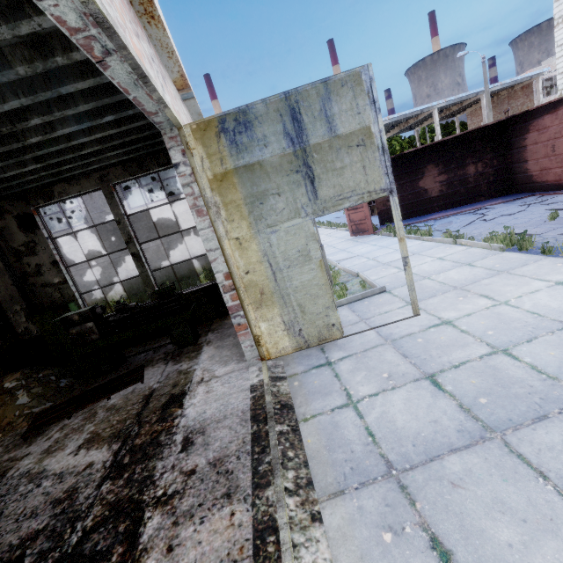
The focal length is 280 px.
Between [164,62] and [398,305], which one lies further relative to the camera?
[398,305]

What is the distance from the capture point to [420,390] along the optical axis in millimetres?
3361

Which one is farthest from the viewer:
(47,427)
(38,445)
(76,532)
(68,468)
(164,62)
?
(47,427)

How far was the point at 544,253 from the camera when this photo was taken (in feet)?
19.0

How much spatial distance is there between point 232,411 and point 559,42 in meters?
23.1

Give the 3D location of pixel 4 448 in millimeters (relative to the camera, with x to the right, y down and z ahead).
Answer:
(-4691, 2827, 4773)

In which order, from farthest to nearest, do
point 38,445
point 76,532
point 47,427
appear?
1. point 47,427
2. point 38,445
3. point 76,532

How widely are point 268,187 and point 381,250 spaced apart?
7.14m

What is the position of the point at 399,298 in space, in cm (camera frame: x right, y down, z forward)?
(249, 36, 591)

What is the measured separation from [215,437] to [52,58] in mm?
4539

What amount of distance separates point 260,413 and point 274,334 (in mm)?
1382

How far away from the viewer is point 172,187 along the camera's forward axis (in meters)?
31.1

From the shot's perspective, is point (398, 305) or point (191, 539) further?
point (398, 305)

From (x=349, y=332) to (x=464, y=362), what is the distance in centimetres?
193

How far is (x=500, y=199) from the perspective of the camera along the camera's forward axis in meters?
11.8

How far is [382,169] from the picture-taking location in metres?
4.18

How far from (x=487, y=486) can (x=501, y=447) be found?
420 mm

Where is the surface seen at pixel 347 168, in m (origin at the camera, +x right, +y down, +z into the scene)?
(0.97, -1.67, 4.16)

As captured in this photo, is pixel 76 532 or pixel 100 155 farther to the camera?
pixel 100 155

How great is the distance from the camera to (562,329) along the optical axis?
11.8ft

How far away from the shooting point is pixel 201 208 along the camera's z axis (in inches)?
167

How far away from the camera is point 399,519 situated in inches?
85.8

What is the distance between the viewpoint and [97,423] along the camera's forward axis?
15.2ft
